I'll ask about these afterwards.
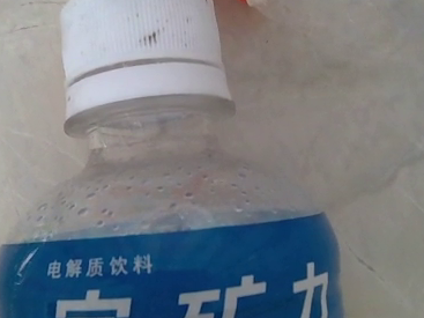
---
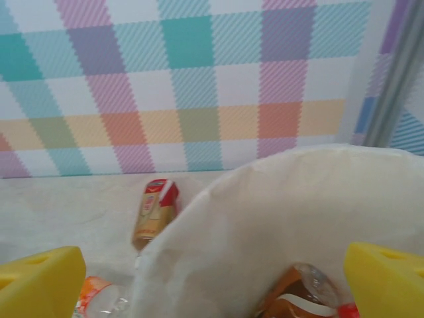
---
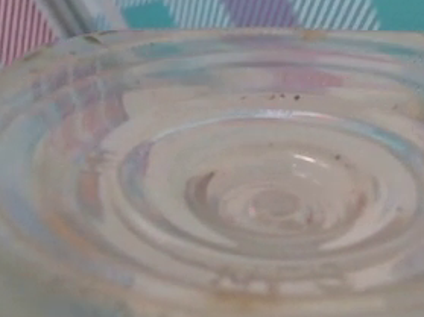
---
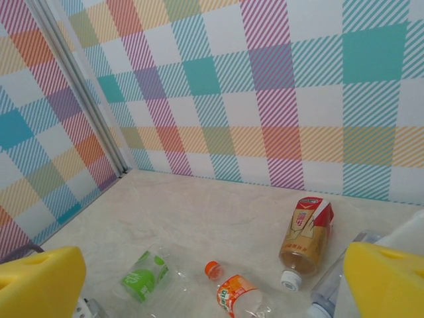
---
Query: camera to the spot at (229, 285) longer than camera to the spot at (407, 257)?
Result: Yes.
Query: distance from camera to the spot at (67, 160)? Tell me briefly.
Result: The depth of the spot at (67, 160) is 851mm.
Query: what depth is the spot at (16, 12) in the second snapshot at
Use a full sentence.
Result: From the lens, the spot at (16, 12) in the second snapshot is about 451mm away.
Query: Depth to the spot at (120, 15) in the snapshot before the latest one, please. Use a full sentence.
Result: The camera is separated from the spot at (120, 15) in the snapshot before the latest one by 775mm.
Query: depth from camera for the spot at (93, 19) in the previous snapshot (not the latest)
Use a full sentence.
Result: Along the camera's viewing axis, the spot at (93, 19) in the previous snapshot (not the latest) is 814mm out.
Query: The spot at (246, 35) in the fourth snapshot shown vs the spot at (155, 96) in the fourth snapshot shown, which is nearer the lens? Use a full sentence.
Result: In the comparison between the spot at (246, 35) in the fourth snapshot shown and the spot at (155, 96) in the fourth snapshot shown, the closer to the camera is the spot at (246, 35) in the fourth snapshot shown.
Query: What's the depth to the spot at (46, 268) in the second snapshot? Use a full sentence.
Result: From where the picture was taken, the spot at (46, 268) in the second snapshot is about 74mm away.
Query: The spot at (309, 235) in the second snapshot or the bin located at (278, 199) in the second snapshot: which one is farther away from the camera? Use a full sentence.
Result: Between the spot at (309, 235) in the second snapshot and the bin located at (278, 199) in the second snapshot, the object deeper in the scene is the spot at (309, 235) in the second snapshot.
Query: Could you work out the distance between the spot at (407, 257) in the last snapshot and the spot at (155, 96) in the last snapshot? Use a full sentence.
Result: Going straight from the spot at (407, 257) in the last snapshot to the spot at (155, 96) in the last snapshot covers 722mm.
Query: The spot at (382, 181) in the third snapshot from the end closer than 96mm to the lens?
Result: No.
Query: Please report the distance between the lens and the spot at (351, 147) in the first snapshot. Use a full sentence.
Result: The range from the camera to the spot at (351, 147) in the first snapshot is 119mm.
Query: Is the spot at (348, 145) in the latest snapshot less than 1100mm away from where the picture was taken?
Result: Yes.
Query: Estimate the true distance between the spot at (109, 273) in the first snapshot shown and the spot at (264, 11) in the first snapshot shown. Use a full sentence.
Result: The distance separating the spot at (109, 273) in the first snapshot shown and the spot at (264, 11) in the first snapshot shown is roughly 87mm.
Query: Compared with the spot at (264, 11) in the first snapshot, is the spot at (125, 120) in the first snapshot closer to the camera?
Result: Yes.
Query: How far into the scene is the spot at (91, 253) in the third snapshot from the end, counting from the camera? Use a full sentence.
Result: From the lens, the spot at (91, 253) in the third snapshot from the end is about 494mm away.
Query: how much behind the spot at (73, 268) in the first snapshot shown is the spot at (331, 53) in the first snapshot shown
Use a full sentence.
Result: Measured from the camera, the spot at (331, 53) in the first snapshot shown sits behind the spot at (73, 268) in the first snapshot shown by 61mm.
